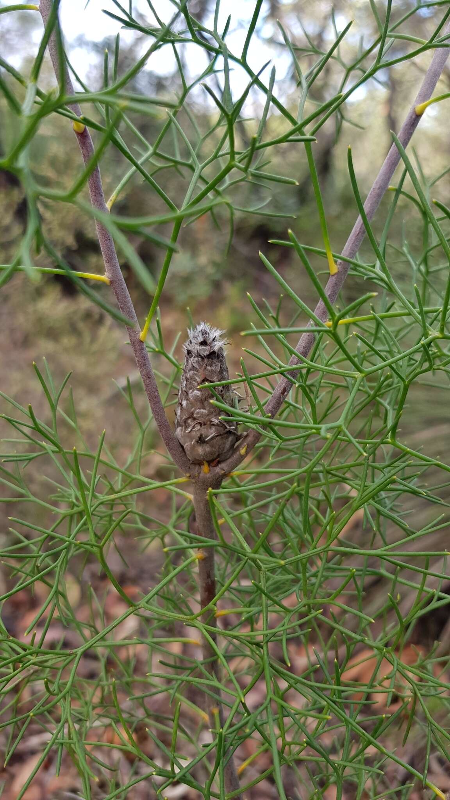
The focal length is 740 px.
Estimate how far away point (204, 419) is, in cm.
20.6
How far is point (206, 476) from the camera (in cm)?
21.6
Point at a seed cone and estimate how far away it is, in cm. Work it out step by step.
Pixel: (198, 402)
Edges: (202, 322), (207, 461)
Apparent span = √((207 − 202)² + (461 − 322)²) = 139 px
Physical span ≈ 3.9 cm
Distance from the camera = focal length × physical span / apparent span = 740 × 3.9 / 139 = 20.8 cm
